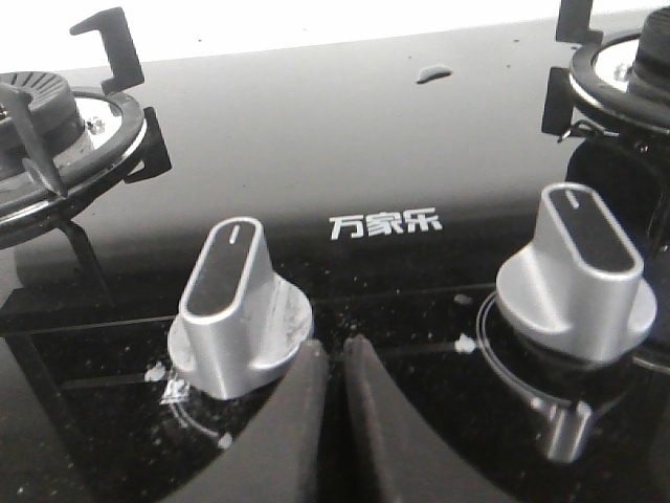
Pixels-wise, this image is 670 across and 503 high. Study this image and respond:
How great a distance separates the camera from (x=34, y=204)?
0.25 meters

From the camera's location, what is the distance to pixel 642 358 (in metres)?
0.15

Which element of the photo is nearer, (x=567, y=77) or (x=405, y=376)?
(x=405, y=376)

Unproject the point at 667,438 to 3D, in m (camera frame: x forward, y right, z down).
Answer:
(0.133, 0.085, 0.053)

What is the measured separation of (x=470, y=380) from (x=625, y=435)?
1.60 inches

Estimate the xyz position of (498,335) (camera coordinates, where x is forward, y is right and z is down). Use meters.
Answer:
(0.166, 0.052, 0.034)

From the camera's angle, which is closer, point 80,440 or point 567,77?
point 80,440

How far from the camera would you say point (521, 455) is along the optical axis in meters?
0.13

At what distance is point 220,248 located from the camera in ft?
0.49

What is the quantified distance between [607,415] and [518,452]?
2.8cm

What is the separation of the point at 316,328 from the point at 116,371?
0.219ft

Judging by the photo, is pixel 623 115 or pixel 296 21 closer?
pixel 623 115

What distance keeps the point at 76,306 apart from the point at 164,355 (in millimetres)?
51

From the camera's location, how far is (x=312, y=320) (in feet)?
0.55

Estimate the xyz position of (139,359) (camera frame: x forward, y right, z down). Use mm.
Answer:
(173, -65, 43)

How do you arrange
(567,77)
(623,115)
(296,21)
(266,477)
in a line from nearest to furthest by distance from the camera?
(266,477)
(623,115)
(567,77)
(296,21)

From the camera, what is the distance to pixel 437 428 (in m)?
0.14

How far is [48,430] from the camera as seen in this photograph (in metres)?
0.15

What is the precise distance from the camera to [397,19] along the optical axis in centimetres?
52.6

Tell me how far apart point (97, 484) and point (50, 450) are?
21 millimetres

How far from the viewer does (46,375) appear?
0.564 feet

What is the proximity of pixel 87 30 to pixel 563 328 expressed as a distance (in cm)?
32.7

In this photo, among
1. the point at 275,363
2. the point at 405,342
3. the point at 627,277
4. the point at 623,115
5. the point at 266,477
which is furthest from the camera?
the point at 623,115
